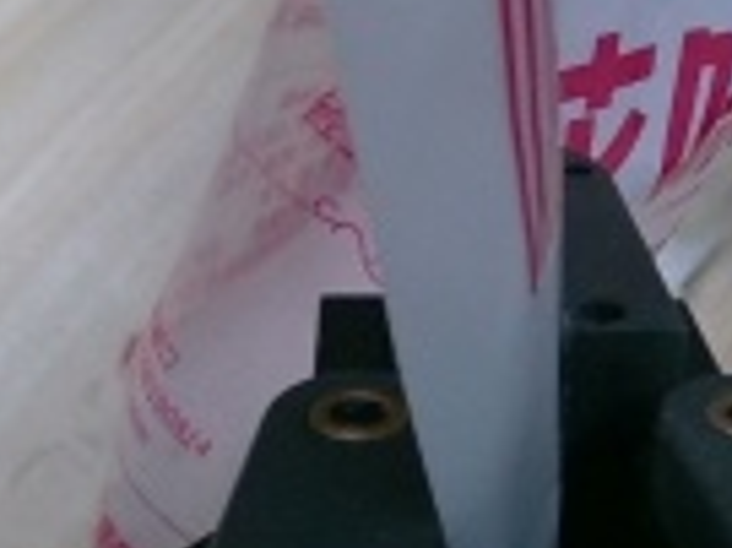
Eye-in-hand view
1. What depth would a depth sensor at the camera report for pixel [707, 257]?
10.5 in
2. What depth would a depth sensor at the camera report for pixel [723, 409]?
3.0 in
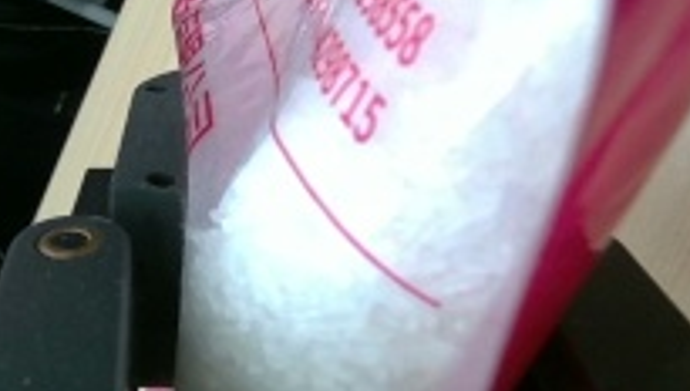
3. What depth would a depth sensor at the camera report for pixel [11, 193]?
68.2 in
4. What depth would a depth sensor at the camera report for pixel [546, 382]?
2.7 in
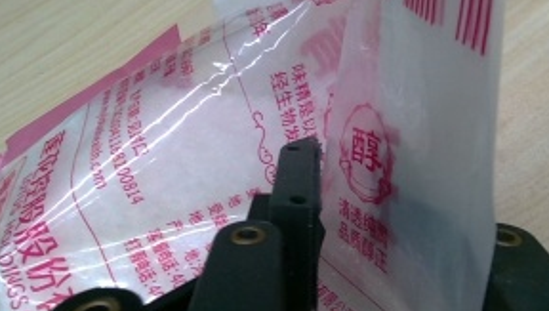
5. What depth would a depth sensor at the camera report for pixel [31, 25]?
9.6 in
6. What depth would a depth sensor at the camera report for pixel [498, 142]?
4.6 in
